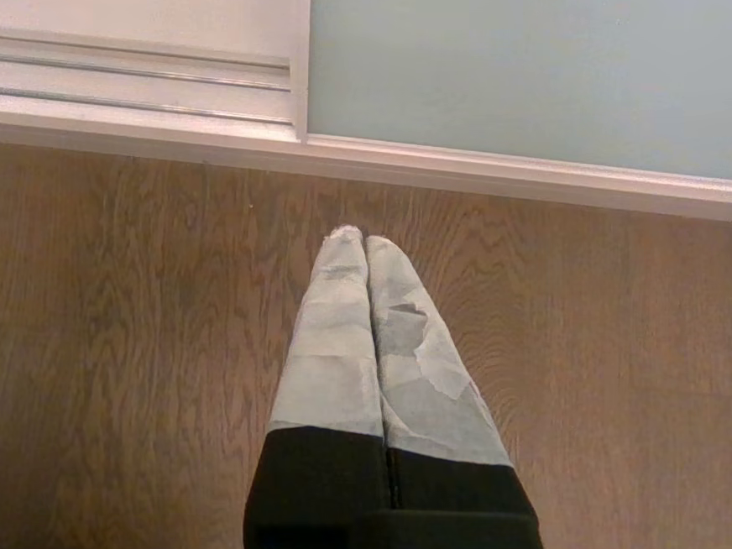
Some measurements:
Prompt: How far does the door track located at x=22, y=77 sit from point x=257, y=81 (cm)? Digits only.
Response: 27.2

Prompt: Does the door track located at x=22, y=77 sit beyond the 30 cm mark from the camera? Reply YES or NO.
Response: YES

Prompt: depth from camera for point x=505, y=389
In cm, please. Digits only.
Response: 67.9

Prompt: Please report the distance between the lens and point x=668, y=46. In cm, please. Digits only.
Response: 42.7

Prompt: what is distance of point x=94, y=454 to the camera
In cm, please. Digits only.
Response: 58.7

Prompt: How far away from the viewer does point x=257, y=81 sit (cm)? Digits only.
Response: 62.0

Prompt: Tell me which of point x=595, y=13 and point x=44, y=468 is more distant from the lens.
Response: point x=44, y=468

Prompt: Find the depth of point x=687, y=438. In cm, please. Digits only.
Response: 71.2

